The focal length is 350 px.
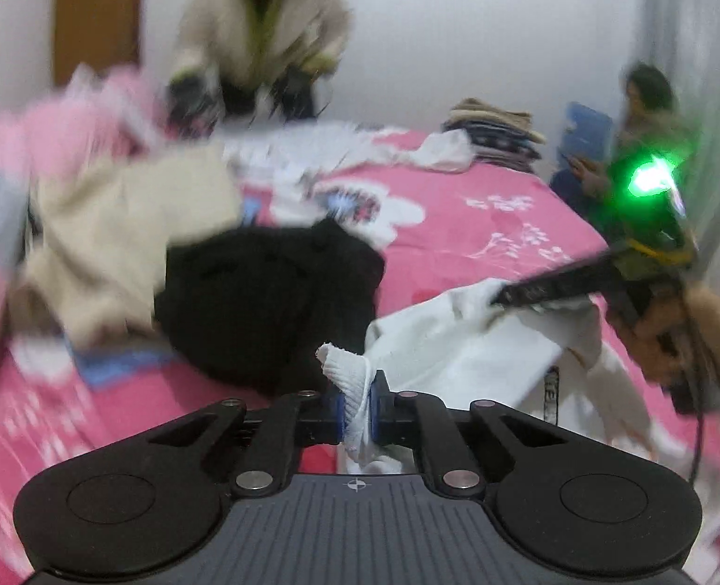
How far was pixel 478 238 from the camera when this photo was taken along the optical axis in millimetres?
486

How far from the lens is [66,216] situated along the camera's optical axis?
0.911ft

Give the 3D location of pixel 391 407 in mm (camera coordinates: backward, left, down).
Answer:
(-102, -10, 35)

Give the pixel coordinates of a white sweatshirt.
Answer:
(459, 343)

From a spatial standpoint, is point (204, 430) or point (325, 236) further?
point (325, 236)

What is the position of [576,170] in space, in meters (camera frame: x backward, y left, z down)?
(-1.137, -0.858, -0.485)

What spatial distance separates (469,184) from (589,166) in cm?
92.8

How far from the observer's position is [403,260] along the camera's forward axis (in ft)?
1.387

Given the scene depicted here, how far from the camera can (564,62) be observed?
1229mm

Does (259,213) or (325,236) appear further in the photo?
(259,213)

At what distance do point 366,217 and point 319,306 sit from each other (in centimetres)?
25.9

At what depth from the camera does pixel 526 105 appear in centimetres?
142.1

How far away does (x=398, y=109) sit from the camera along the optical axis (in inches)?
59.46

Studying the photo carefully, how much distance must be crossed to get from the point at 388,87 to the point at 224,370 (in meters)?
1.619

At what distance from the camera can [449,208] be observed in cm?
55.5

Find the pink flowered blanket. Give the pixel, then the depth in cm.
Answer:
(496, 222), 53.1 cm

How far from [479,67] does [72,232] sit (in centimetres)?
170.0

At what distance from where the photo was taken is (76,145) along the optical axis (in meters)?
0.408

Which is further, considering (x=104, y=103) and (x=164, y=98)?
(x=164, y=98)
